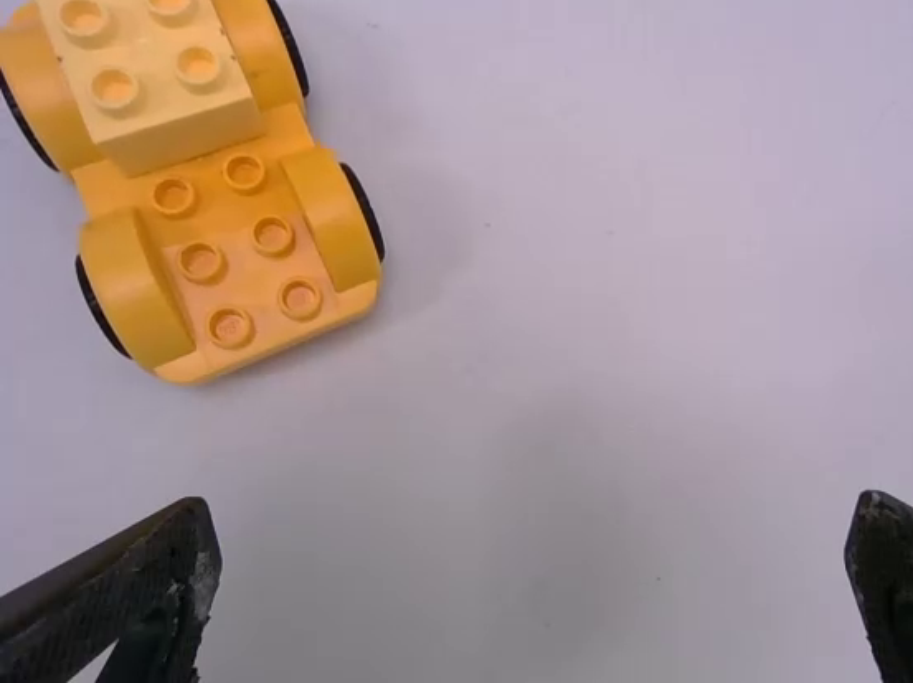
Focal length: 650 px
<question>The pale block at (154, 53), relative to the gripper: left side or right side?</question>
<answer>left</answer>
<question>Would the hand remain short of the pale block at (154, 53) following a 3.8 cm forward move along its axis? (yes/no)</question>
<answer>yes</answer>
